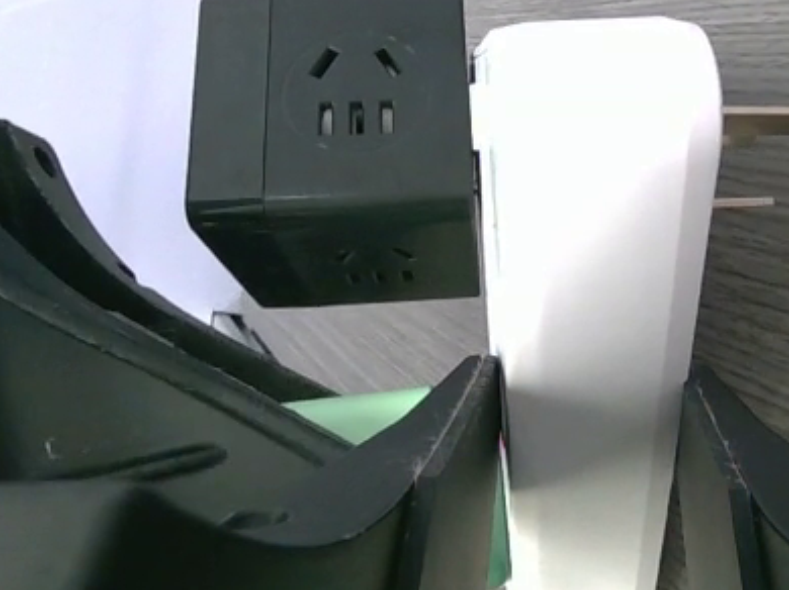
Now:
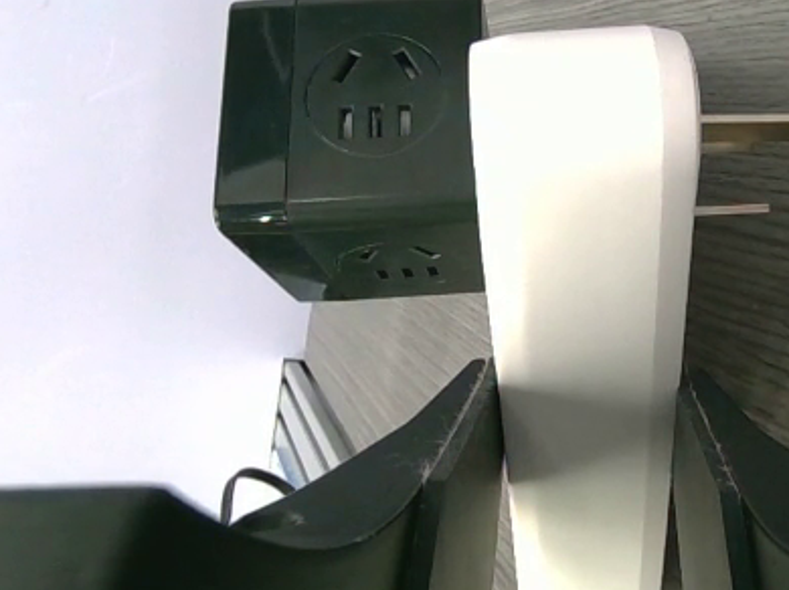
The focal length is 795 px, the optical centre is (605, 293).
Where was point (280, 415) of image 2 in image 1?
hidden
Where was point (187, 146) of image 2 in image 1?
[114, 73]
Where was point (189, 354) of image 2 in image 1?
hidden
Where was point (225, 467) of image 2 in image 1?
hidden
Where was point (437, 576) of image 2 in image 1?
on the gripper
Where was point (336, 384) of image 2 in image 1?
[278, 332]
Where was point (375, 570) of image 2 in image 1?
on the gripper
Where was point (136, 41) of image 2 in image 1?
out of view
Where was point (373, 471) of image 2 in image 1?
on the gripper
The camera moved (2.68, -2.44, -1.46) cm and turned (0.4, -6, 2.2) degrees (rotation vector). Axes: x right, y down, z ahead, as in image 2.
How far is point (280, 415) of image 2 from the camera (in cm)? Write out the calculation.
Match in image 1: hidden, so can't triangulate
Depth ≈ 61.3 cm
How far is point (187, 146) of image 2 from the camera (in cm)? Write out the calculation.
Match in image 1: (114, 73)
Lens distortion: small
Corrected for the turn = (114, 73) rotated by (-0.4, 6, -2.2) degrees = (216, 107)
Disparity in y = 107 − 146 = -39 px
Pixels from centre = 107 − 293 = -186 px
Depth = (focal length × move down − pixels from centre × move ahead) / disparity = (795 × (-2.44) − (-186) × (-1.46)) / (-39) = (-1939.8 − 271.56) / (-39) = -2211.36 / (-39) = 56.7 cm
